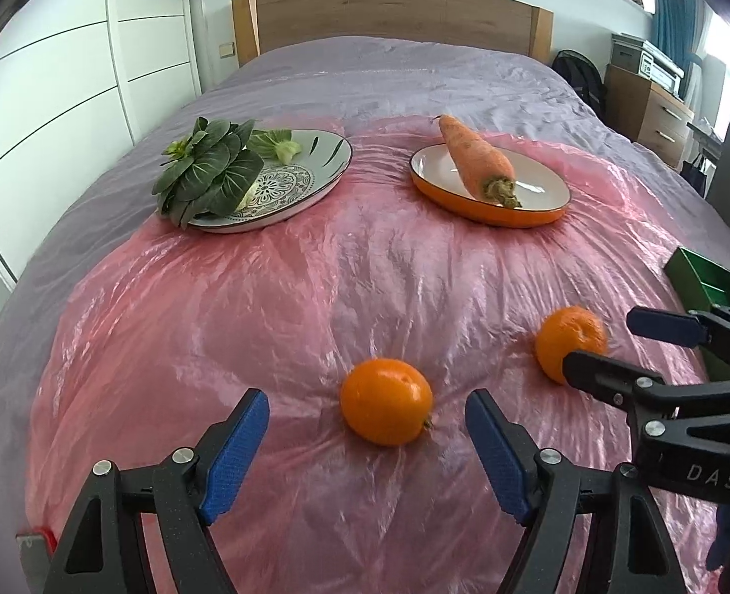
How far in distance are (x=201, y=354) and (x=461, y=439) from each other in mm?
136

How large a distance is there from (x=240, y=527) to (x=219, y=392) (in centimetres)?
6.4

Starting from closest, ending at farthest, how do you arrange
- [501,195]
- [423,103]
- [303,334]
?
1. [303,334]
2. [501,195]
3. [423,103]

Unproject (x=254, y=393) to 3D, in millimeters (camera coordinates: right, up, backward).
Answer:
(-41, -35, -104)

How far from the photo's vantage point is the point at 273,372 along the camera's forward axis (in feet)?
0.466

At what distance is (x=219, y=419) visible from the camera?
0.121 m

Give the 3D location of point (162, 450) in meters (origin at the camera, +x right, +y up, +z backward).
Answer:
(-0.095, -0.070, -0.107)

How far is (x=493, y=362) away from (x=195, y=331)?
0.163 metres

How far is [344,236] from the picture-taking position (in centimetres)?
21.5

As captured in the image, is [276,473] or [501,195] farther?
[501,195]

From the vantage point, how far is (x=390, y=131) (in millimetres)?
344

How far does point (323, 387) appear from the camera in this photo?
141mm

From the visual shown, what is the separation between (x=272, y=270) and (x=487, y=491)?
6.80 inches

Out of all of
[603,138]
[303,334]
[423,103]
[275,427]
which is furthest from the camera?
[603,138]

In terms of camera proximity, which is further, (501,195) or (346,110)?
(346,110)

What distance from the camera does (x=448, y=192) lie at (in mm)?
241

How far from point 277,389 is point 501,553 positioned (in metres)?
0.130

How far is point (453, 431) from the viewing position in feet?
0.428

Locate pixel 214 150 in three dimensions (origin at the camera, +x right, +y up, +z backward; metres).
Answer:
(-0.126, 0.126, -0.217)

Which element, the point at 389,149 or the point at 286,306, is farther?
the point at 389,149

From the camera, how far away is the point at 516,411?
0.134 m

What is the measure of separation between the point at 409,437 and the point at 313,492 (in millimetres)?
48

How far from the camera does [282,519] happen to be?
0.098m
